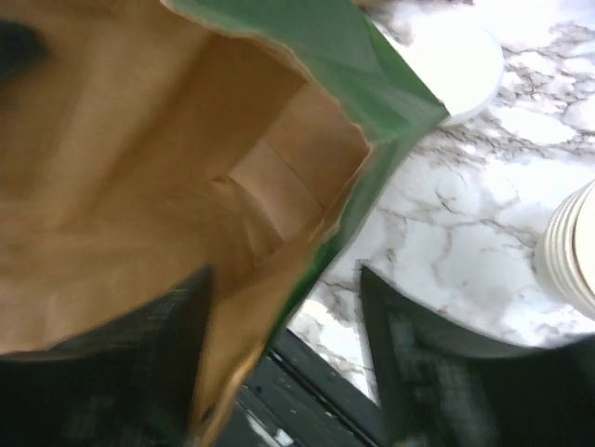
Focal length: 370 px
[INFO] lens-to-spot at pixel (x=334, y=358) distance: 359 mm
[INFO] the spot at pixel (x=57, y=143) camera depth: 172 mm
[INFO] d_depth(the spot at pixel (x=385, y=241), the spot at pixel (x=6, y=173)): 192 mm
